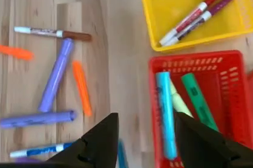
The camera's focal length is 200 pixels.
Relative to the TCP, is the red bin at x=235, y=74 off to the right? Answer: Yes
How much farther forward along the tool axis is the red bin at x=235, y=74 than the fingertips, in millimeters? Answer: 138 millimeters
